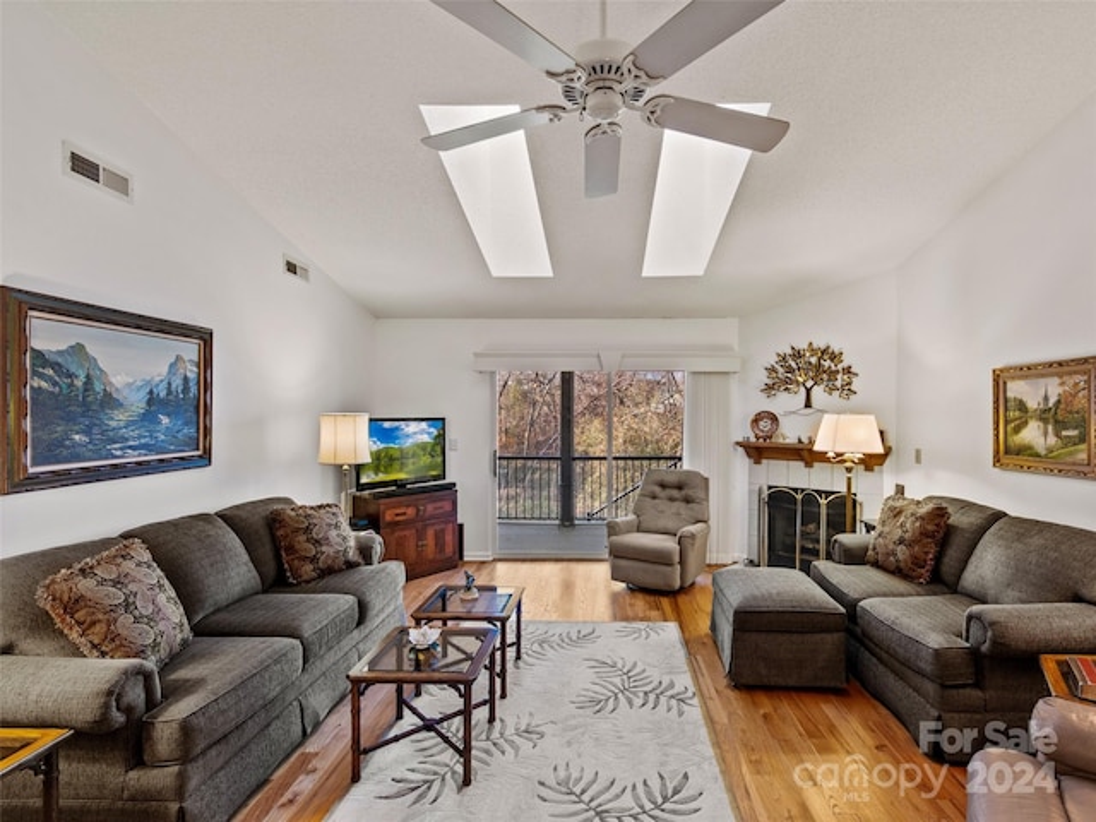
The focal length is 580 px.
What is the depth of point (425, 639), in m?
2.598
